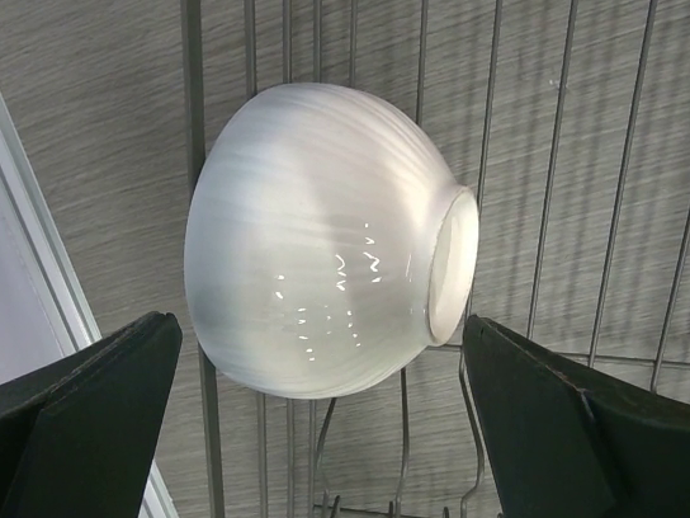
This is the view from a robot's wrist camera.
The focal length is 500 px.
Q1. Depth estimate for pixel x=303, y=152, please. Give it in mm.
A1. Maybe 144 mm.

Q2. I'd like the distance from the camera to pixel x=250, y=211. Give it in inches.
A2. It's 5.5 in away.

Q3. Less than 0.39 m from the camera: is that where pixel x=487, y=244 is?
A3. Yes.

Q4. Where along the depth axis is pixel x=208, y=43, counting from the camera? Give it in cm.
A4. I'd say 24.5 cm.

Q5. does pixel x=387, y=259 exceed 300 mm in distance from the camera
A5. No.

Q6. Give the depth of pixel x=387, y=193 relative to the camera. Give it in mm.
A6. I'd estimate 146 mm.

